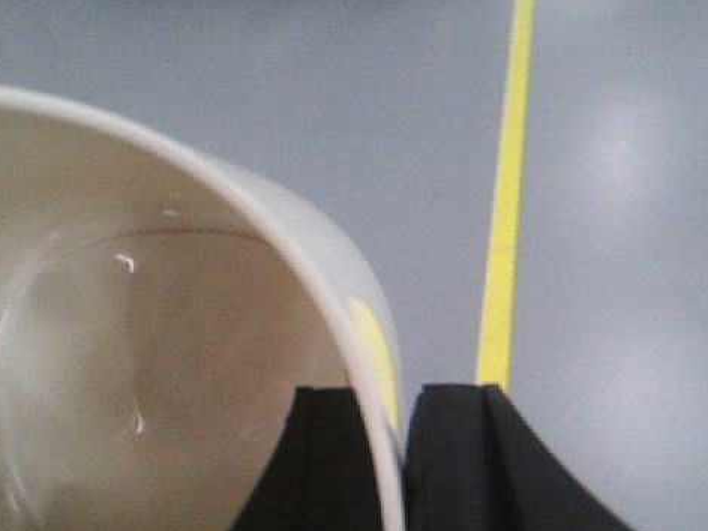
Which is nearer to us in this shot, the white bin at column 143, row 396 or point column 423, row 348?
white bin at column 143, row 396

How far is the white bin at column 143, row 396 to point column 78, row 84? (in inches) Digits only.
80.3

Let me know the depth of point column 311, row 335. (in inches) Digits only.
8.1

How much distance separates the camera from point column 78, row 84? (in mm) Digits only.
2057

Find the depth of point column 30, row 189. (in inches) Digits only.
6.6

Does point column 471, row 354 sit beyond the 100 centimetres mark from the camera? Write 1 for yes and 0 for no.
1

